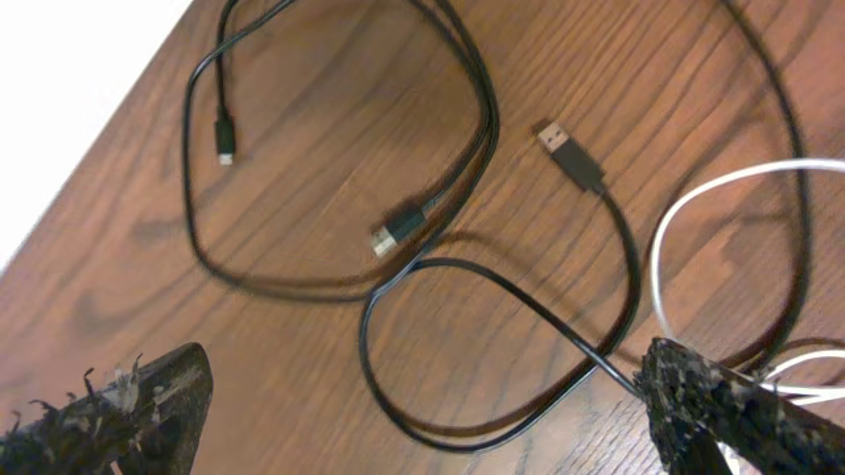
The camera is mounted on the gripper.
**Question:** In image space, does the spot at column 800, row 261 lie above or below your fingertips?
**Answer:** above

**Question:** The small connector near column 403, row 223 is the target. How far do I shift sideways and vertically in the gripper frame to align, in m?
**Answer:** 0.010 m left, 0.026 m down

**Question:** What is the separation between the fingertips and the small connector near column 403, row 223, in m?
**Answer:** 0.160 m

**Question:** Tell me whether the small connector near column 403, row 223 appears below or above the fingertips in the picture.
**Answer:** above

